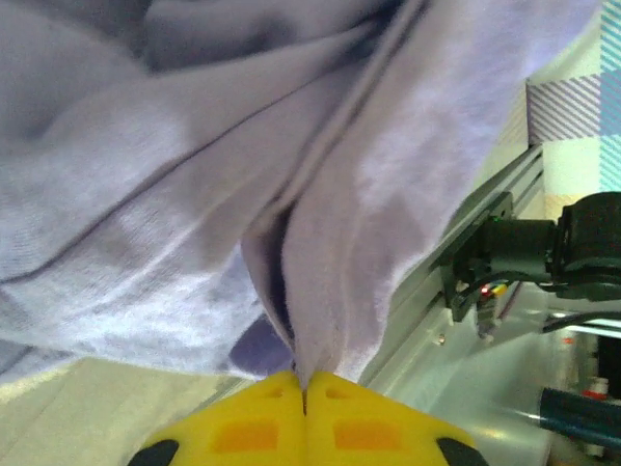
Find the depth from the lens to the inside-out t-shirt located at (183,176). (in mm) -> The depth is 87 millimetres.
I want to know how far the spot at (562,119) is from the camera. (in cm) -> Its depth is about 61.9 centimetres.
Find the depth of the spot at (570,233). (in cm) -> Approximately 35.1 centimetres.
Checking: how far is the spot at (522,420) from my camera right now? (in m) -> I'd say 0.603 metres.
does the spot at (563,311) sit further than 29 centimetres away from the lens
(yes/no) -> yes
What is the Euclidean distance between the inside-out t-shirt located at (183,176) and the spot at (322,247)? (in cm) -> I get 3.7 centimetres.
